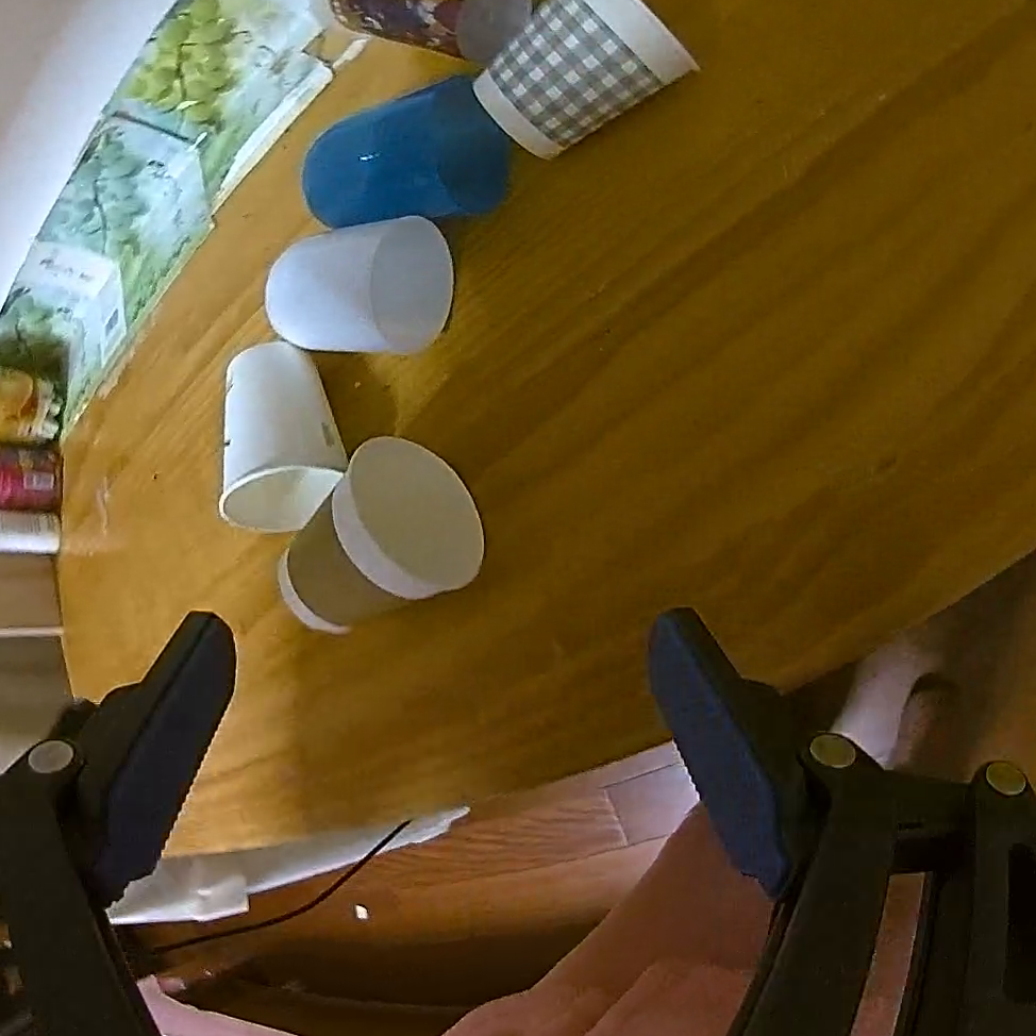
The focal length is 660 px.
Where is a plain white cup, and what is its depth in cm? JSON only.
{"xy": [361, 289], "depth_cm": 28.9}
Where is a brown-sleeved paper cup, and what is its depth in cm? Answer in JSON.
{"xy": [387, 534], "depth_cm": 26.2}
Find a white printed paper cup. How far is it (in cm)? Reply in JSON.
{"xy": [276, 438], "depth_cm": 31.4}
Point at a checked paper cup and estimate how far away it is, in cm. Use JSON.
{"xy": [579, 55], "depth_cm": 23.2}
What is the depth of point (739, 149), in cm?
24.3
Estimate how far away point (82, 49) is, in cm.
38.9
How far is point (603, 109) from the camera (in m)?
0.253
